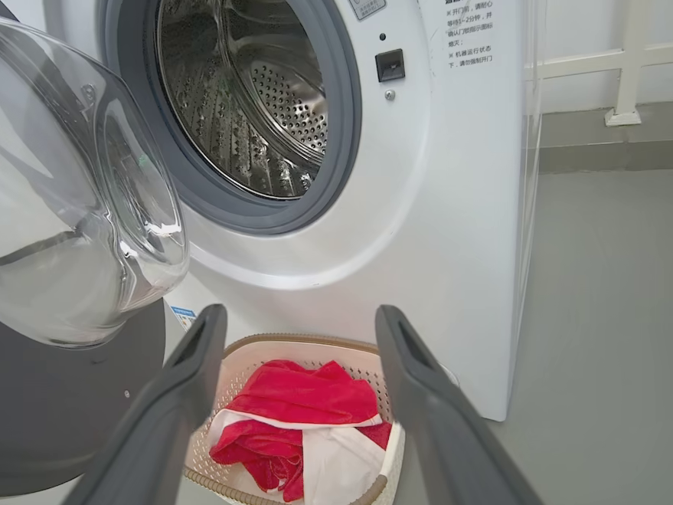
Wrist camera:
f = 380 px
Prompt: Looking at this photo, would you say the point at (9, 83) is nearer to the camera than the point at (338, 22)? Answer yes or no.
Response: Yes.

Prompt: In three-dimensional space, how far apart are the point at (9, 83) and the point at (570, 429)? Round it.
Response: About 68 centimetres.

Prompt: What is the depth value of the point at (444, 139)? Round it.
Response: About 32 centimetres.

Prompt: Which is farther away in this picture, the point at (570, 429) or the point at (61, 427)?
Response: The point at (570, 429).

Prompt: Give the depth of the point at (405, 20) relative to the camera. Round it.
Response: About 29 centimetres.

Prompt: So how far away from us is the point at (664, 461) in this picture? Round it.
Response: About 45 centimetres.

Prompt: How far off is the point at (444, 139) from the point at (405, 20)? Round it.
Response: About 9 centimetres.

